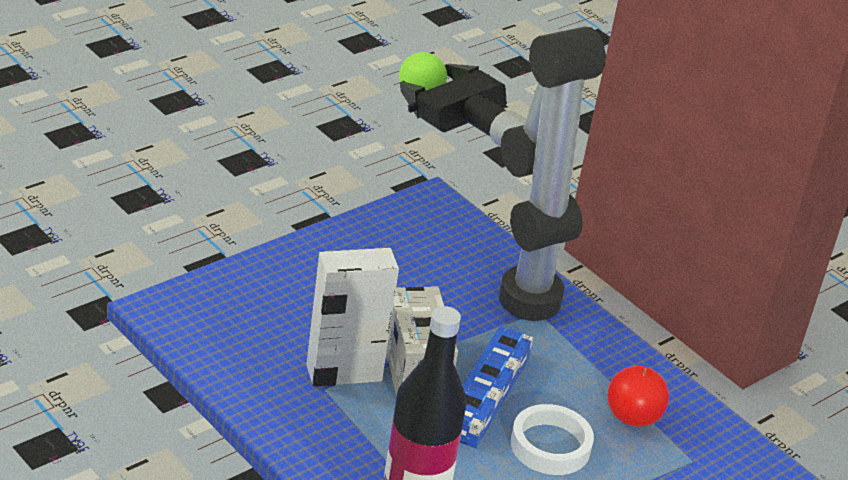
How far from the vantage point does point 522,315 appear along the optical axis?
2389 millimetres

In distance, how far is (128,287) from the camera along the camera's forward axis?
3683 mm

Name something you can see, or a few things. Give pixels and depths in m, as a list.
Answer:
- bottle (429, 409): 1.942 m

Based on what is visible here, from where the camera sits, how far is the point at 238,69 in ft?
14.358

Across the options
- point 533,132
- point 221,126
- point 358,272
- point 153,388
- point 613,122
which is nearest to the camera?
point 358,272

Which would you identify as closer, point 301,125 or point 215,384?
point 215,384

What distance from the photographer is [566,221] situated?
2.324m

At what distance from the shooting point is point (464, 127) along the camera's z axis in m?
4.300

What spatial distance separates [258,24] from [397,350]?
8.002ft

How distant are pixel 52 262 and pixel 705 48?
137.0 cm

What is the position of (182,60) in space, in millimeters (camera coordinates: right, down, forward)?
(-576, -428, 4377)

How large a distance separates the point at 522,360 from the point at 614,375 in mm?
127

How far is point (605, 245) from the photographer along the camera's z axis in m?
3.851

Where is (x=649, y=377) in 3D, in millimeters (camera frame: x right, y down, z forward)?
(274, 167, 2229)

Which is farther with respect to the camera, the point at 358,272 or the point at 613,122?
the point at 613,122

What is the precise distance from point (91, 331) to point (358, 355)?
1.451 metres

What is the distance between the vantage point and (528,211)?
91.03 inches

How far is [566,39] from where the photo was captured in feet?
7.195
